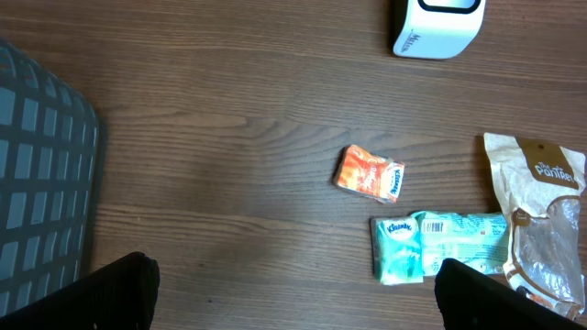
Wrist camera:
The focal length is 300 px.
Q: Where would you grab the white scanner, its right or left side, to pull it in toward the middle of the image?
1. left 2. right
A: 1
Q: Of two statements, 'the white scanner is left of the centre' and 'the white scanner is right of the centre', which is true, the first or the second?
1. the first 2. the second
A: 2
